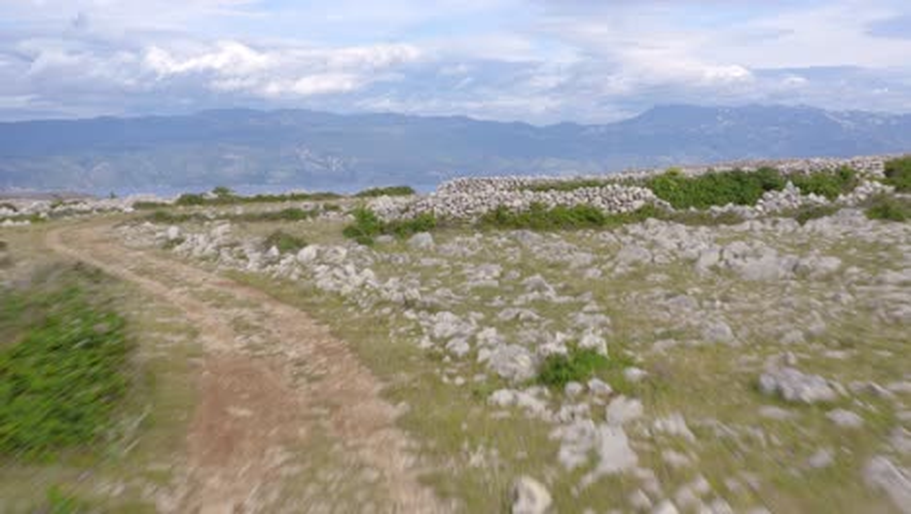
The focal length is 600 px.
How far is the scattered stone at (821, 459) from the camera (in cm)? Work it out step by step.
Edge pixels: (808, 458), (834, 458)
Actual size: about 27.4 cm
Size in the image = 834 - 808 = 26 px
Distance from the camera = focal length * actual size / size in the image = 600 * 27.4 / 26 = 632.3 cm
